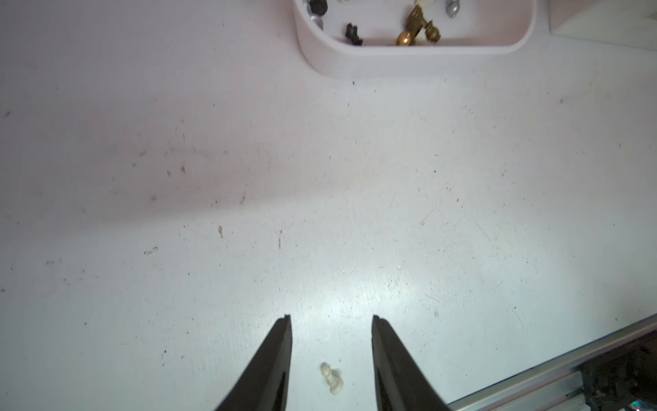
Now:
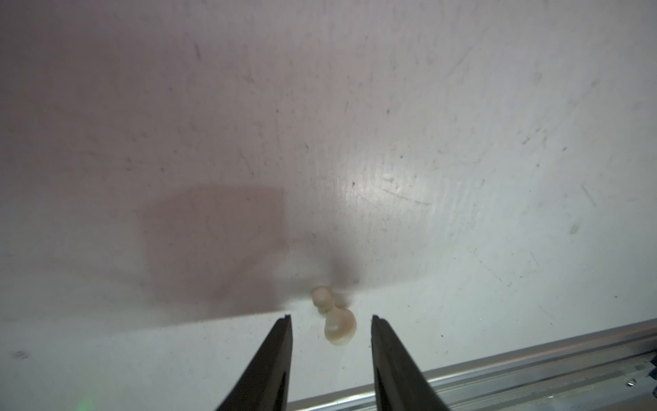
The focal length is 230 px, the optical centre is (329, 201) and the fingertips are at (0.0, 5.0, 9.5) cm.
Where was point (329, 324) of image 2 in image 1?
[330, 384]
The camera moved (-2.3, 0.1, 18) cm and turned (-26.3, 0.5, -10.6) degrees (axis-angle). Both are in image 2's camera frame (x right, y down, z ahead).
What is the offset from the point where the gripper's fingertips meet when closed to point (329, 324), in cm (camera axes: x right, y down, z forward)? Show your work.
Same point in image 1: (330, 384)
Lens distortion: small, but non-square pixels can throw off triangulation
Depth by eye: about 10.4 cm
Right of the camera: about 0.0 cm
Down from the camera: about 5.2 cm
From the fingertips = (right, down, depth) - fingertips = (0.0, 5.2, 10.4) - (0.0, 5.0, 9.5) = (0.0, 0.2, 0.9) cm
Is that point where the fingertips would close? maybe
